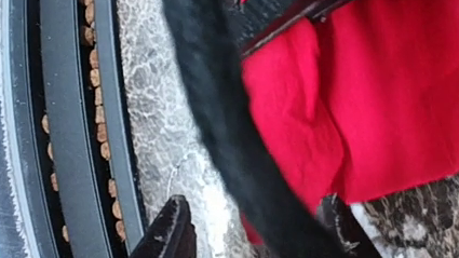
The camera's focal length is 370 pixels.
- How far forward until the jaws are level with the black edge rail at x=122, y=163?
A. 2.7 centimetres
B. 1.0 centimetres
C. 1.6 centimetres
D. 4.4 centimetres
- D.
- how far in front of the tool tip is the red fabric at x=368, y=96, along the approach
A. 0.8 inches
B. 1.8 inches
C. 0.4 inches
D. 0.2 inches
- B.
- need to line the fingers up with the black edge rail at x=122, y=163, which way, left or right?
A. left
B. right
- A.
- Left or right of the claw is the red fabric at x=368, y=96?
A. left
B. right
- B.
